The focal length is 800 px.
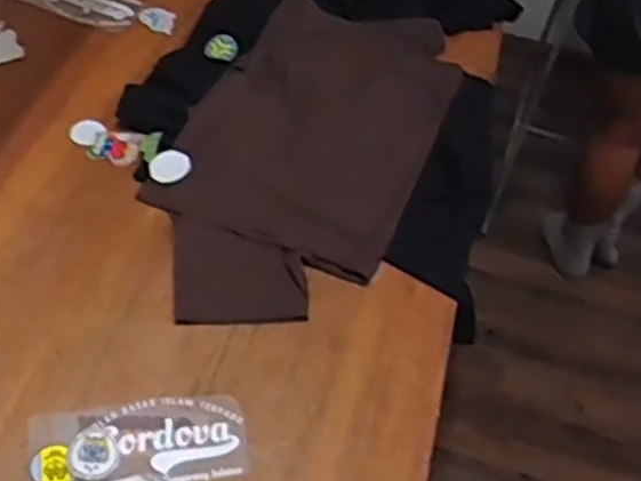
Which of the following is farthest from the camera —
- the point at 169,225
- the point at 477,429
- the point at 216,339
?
the point at 477,429

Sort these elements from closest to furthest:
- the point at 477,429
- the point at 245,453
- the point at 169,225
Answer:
1. the point at 245,453
2. the point at 169,225
3. the point at 477,429

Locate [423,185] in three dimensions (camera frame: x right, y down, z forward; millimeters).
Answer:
(149, -80, 1202)

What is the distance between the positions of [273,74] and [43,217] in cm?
44.6

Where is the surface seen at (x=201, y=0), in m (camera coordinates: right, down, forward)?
(-0.217, -0.436, 1.459)

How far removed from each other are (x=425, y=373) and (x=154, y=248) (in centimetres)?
39.0

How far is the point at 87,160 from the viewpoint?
1.168 m

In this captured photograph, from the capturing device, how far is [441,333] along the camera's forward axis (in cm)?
107.2

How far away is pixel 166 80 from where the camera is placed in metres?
1.264

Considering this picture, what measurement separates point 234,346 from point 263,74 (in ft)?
1.657

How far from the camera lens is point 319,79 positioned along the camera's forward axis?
4.262 ft

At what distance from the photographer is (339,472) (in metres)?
0.897

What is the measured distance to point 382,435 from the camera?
37.27 inches

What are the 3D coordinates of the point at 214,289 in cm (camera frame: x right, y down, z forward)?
(-14.0, 6.5, 104.2)

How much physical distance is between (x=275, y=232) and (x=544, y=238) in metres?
1.451

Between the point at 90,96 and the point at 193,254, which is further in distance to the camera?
the point at 90,96

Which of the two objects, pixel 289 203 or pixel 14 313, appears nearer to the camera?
pixel 14 313

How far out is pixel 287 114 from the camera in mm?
1235

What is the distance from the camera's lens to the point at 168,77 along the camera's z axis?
126.7cm

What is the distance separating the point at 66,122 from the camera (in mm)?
1208

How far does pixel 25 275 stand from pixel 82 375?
169 mm

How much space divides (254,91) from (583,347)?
1.262 metres
